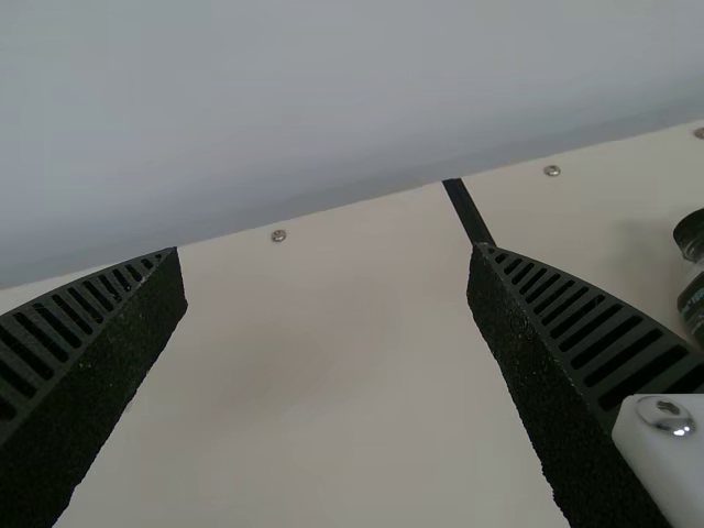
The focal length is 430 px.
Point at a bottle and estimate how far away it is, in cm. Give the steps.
Position in the image: (688, 233)
Opposite edges: (688, 215), (688, 330)
Span in the image = 330 - 215 = 115 px
True span ≈ 7.6 cm
Depth = focal length × true span / span in the image = 430 × 7.6 / 115 = 28.4 cm
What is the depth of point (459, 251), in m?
0.350
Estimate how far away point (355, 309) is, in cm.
33.4
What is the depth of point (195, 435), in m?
0.296
